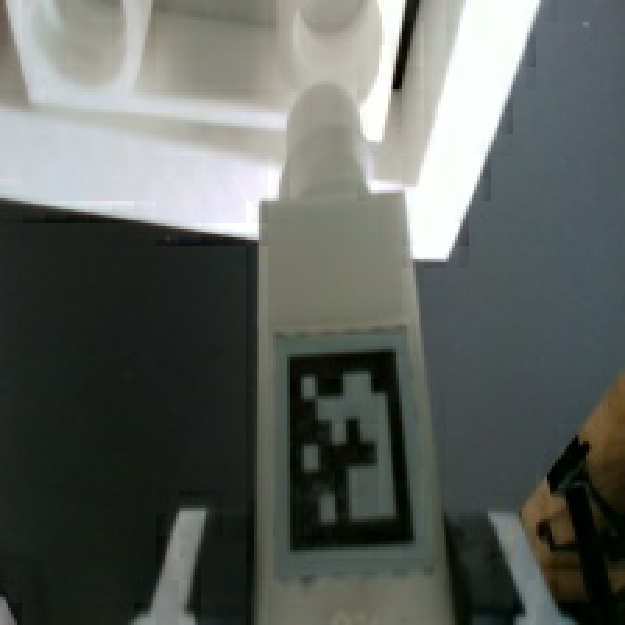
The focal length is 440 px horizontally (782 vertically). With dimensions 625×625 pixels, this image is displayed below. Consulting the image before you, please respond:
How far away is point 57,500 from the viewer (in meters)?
0.279

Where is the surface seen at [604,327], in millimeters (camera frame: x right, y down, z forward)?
(149, 6, 230)

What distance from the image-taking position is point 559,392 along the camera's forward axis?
10.03 inches

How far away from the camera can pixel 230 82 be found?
0.131 meters

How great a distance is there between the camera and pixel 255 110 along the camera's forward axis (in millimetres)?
131

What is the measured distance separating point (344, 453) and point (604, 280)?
0.649ft

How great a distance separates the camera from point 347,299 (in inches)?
3.00

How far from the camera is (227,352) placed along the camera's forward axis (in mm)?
222

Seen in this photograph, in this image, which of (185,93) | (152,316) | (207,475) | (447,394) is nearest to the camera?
(185,93)

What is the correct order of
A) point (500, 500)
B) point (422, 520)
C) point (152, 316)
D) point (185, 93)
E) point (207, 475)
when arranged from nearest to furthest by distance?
point (422, 520) → point (185, 93) → point (152, 316) → point (207, 475) → point (500, 500)

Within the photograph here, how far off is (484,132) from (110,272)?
0.506ft

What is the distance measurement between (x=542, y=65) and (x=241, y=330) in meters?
0.142

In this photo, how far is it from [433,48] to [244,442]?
0.173m

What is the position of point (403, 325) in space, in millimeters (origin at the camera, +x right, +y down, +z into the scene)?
(15, 2, 75)

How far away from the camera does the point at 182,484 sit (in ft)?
0.915

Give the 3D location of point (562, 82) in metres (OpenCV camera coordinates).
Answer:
(0.091, -0.047, 0.164)

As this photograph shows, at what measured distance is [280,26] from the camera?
132 mm

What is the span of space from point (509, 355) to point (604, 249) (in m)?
0.053

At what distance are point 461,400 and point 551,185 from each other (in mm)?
90

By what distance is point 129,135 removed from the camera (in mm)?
128

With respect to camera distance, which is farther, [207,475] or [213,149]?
[207,475]

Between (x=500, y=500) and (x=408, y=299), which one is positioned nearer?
(x=408, y=299)
